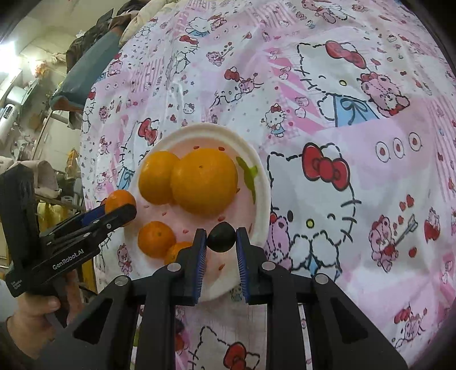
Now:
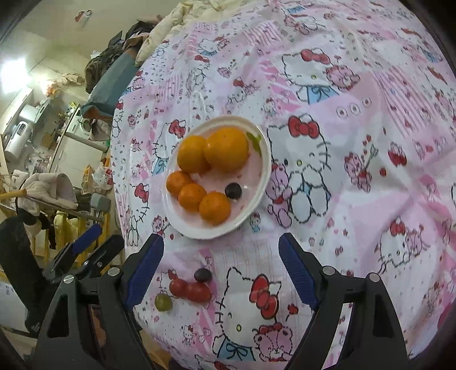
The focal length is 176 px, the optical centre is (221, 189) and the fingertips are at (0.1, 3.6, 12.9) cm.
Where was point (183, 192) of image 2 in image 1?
[141, 234]
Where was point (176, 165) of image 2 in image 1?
[138, 190]
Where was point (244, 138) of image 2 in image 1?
[232, 167]
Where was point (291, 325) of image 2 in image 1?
out of view
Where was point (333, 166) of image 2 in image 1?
[356, 236]
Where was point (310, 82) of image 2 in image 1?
[338, 89]
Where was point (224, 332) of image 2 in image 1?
out of view
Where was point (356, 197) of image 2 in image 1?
[372, 278]
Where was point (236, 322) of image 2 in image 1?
out of view
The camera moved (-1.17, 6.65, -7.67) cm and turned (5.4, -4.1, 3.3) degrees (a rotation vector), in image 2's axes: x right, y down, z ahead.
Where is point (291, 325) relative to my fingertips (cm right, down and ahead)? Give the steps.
In image 1: out of view, so can't triangulate
Estimated depth ≈ 13.1 cm
Right of the camera ≈ 7.3 cm
Down from the camera ≈ 14.1 cm
Offset = (right, down, depth) - fingertips = (7.3, 14.1, 13.1) - (0.1, 3.6, 12.9) = (7.2, 10.5, 0.2) cm
Would closing now pinch that exact spot? no
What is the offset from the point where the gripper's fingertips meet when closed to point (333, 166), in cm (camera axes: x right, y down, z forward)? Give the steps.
In image 1: (356, 236)
Lens distortion: too large to triangulate
Estimated depth ≈ 17.1 cm
Right of the camera ≈ 12.9 cm
Down from the camera ≈ -2.7 cm
Offset = (right, down, depth) - fingertips = (12.9, -2.7, 17.1) - (0.1, 3.6, 12.9) = (12.8, -6.3, 4.2) cm
Would closing now pinch that exact spot? no
